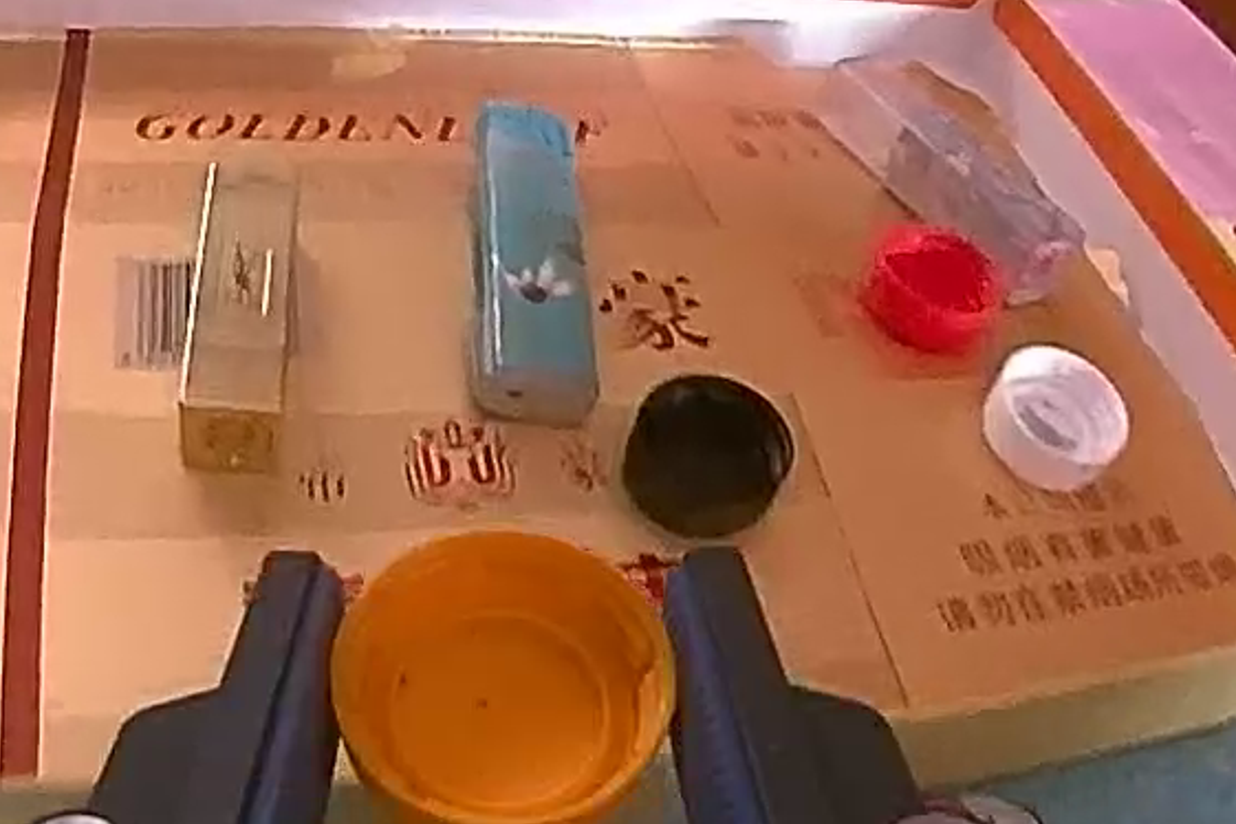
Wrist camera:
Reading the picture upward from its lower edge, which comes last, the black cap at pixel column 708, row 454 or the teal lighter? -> The teal lighter.
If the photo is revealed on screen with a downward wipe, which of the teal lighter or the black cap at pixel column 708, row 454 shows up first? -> The teal lighter.
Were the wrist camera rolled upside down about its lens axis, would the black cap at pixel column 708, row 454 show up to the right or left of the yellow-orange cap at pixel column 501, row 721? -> Left.
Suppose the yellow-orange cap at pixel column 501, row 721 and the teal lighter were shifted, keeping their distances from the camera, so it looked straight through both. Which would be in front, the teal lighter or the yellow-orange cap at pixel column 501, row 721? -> The yellow-orange cap.
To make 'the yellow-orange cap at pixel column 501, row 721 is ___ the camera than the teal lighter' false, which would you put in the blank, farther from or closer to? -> Farther from.
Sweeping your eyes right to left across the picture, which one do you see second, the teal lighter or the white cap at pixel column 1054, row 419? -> The teal lighter.
